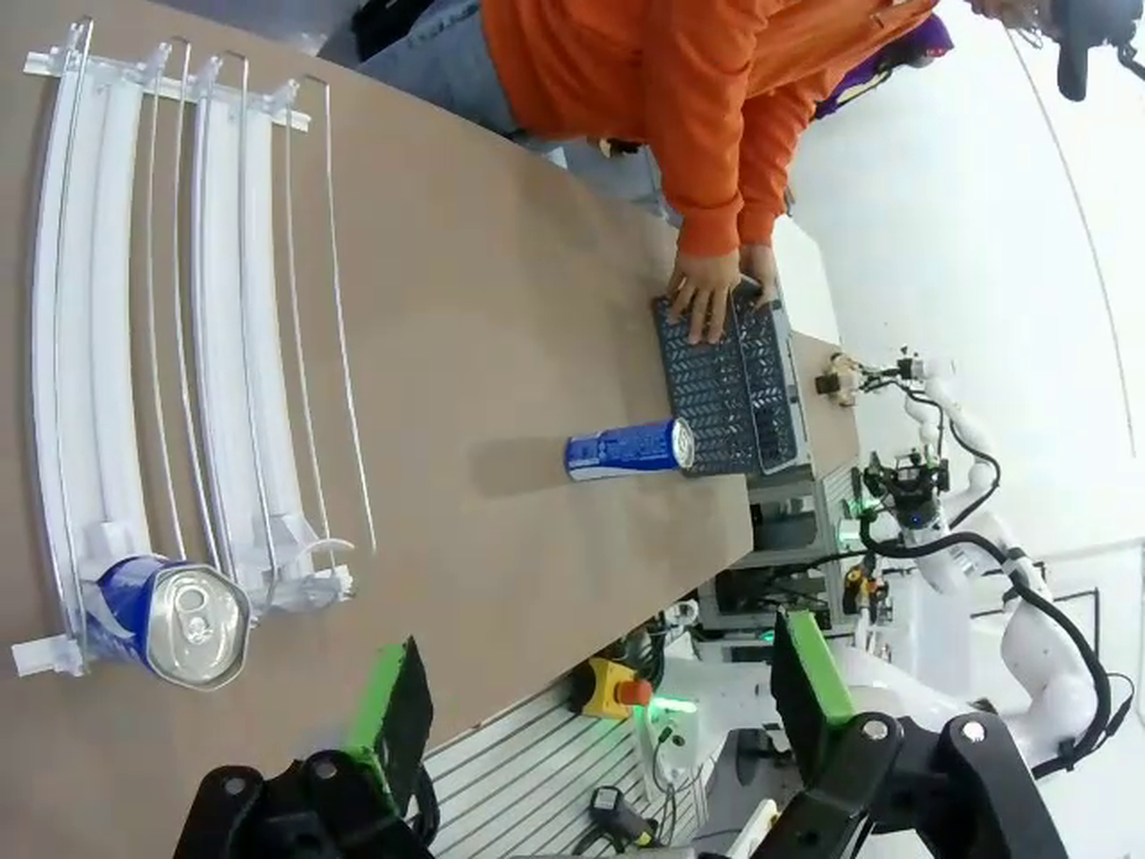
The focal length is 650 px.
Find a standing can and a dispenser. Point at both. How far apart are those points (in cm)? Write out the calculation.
Standing can: at (627, 448), depth ~ 65.8 cm
Dispenser: at (181, 323), depth ~ 35.3 cm
Difference in the image plane ~ 31.1 cm
Depth difference = 65.8 - 35.3 = 30.5 cm
Straight-line distance = sqrt(difference in the image plane**2 + depth difference**2) = sqrt(31.1**2 + 30.5**2) = 43.6 cm
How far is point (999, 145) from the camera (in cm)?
326.2
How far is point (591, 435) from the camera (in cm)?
69.5
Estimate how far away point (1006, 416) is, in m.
3.519
